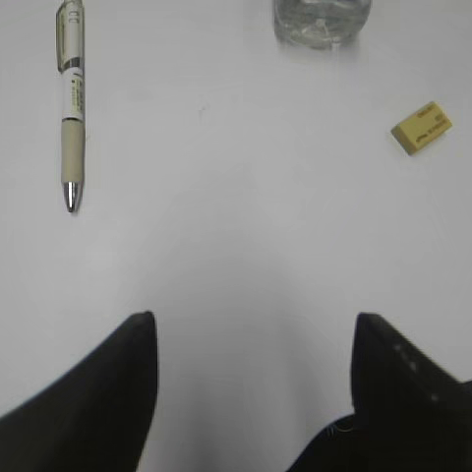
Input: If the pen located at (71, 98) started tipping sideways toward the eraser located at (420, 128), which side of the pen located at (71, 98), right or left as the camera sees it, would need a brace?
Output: Right
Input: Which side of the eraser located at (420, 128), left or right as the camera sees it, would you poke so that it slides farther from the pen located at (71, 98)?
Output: Left
